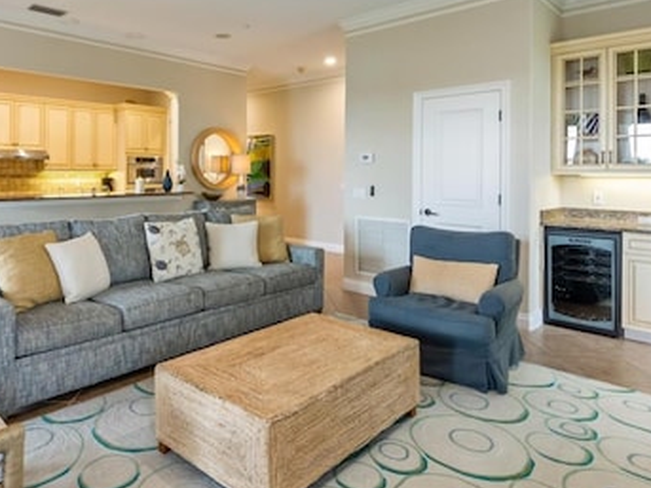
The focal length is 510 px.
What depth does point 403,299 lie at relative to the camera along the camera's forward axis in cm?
359

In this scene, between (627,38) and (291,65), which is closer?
(627,38)

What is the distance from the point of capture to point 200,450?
2.13 metres

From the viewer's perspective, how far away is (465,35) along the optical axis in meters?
4.65

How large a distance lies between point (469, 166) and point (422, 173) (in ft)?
1.51

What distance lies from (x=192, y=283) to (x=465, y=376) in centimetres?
185

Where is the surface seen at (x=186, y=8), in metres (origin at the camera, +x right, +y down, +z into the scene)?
(-1.38, -2.32, 4.66)

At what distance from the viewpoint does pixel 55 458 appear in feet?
7.49

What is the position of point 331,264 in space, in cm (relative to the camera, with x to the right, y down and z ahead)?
(2, 27, 745)

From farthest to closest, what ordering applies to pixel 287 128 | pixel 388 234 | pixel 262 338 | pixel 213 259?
pixel 287 128 → pixel 388 234 → pixel 213 259 → pixel 262 338

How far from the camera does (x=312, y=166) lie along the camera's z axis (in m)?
8.58

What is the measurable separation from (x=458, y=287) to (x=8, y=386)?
281 centimetres

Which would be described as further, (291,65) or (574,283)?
(291,65)

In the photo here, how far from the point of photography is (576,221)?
4992 mm

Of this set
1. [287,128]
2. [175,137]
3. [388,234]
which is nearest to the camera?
[388,234]

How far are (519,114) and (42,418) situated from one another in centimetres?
416

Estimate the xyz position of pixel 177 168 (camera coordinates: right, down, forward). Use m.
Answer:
(-1.98, -1.01, 6.40)

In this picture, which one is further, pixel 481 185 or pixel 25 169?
pixel 25 169

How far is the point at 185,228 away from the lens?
3.88 metres

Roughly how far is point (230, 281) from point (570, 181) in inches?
132

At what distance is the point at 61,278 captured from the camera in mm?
2993

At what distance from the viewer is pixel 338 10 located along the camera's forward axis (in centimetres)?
492

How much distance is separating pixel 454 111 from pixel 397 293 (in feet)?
6.63
